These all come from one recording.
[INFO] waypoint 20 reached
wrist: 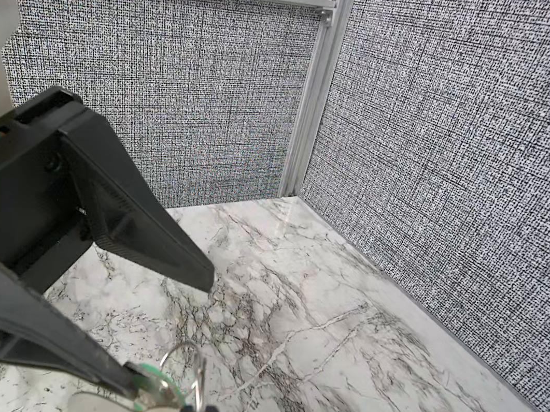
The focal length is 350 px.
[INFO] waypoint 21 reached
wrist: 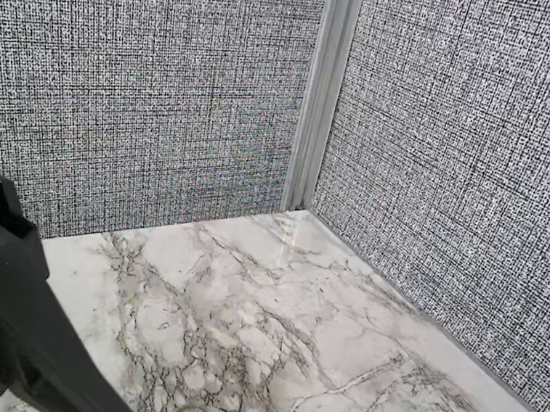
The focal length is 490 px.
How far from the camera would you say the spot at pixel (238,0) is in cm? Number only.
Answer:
72.9
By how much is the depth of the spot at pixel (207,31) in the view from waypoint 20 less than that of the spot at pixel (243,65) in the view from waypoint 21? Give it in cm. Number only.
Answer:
11.5
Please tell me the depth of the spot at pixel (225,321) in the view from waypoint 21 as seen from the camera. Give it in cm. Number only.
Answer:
58.2
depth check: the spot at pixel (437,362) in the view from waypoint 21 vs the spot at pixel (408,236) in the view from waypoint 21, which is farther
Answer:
spot at pixel (408,236) in the view from waypoint 21
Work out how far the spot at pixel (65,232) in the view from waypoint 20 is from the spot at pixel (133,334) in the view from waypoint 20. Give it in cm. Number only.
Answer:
33.1
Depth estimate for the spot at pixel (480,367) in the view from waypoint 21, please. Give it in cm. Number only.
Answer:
65.2
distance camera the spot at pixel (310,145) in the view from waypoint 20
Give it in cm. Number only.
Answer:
88.4
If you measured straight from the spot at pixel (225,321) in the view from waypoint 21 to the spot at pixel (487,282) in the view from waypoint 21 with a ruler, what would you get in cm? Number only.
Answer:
33.5
